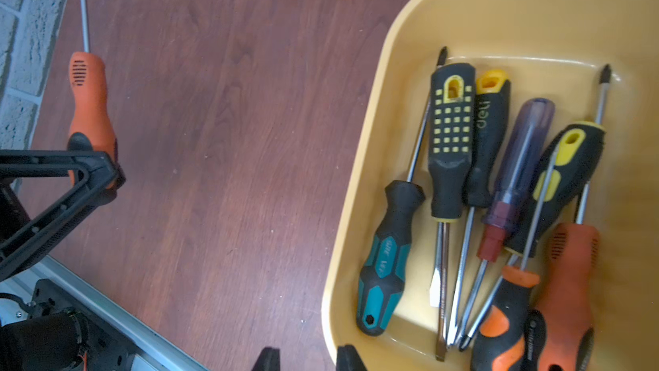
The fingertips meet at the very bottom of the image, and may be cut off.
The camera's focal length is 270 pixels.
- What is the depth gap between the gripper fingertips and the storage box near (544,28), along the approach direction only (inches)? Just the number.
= 5.5
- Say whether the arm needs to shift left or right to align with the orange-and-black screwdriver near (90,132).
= left
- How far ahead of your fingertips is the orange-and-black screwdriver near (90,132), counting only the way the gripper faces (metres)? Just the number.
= 0.113
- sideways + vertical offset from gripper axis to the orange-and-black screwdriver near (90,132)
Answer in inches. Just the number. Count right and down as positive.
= (-5.7, -2.1)
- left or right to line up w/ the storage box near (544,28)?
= right
